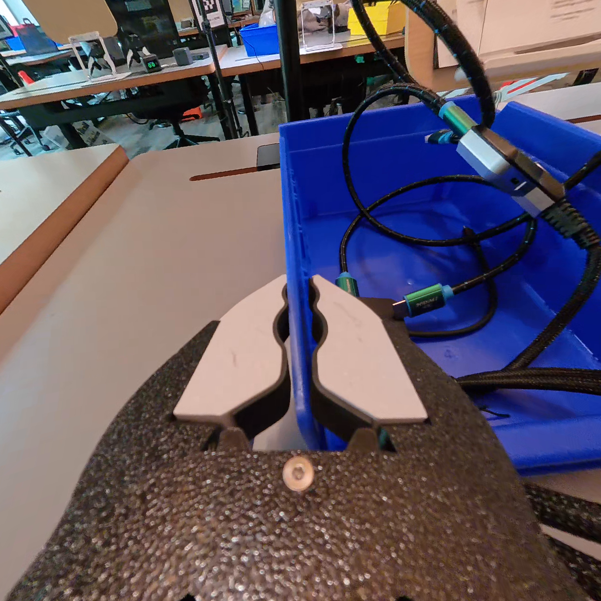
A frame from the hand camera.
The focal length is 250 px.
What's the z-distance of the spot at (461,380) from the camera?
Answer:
Approx. 16.1 cm.
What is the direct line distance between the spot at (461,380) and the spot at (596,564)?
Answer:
Approx. 9.1 cm.
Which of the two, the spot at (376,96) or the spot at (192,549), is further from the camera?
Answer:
The spot at (376,96).
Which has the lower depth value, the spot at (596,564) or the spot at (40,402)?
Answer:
The spot at (596,564).
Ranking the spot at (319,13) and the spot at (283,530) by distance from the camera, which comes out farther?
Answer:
The spot at (319,13).
